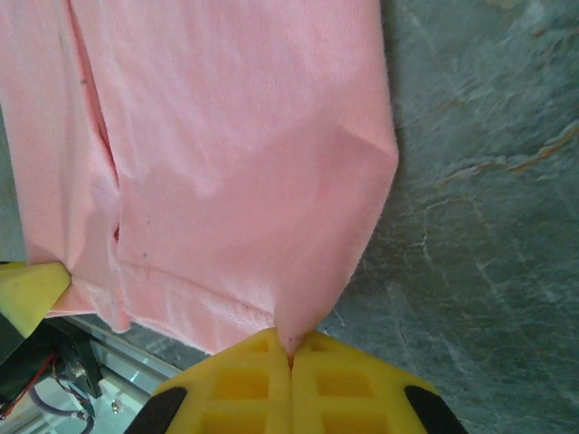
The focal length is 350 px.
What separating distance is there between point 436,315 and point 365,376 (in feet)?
0.11

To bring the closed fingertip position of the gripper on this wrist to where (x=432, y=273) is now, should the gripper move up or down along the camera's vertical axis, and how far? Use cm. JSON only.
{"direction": "up", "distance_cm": 2.0}

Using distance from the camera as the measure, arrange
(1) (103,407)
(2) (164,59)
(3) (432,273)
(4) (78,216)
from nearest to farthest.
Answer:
(3) (432,273) < (2) (164,59) < (4) (78,216) < (1) (103,407)

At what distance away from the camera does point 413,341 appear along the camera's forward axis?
101 millimetres

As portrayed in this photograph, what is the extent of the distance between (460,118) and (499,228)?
25 millimetres

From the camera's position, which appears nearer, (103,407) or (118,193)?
(118,193)

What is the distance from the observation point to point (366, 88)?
3.30 inches

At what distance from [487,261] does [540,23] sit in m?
0.05

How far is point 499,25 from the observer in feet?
0.22

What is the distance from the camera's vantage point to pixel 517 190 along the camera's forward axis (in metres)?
0.07

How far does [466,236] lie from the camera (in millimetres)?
82

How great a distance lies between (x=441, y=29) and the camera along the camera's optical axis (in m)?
0.07

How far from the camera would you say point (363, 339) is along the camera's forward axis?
11.2cm

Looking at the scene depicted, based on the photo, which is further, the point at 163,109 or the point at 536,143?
the point at 163,109

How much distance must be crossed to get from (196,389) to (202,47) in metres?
0.10

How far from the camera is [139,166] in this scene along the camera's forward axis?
15.2 centimetres

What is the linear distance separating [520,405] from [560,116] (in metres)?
0.07

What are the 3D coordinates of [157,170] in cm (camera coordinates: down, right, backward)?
(-1.8, -5.6, -14.5)

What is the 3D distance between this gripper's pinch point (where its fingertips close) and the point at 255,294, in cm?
3.6

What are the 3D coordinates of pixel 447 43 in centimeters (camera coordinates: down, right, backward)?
(-3.5, 3.2, -7.2)

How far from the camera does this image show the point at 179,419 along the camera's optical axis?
55 mm

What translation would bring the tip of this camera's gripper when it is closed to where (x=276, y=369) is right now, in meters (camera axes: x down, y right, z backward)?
(-0.004, -0.004, 0.023)

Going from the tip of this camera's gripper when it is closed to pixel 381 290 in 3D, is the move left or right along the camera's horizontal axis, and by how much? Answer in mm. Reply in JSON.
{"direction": "right", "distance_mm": 25}

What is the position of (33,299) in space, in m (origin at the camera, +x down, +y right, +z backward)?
(0.047, -0.142, -0.192)

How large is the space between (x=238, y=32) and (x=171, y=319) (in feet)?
0.40

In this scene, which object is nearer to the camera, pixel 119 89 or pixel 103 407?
pixel 119 89

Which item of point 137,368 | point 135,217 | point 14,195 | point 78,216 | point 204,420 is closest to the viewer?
point 204,420
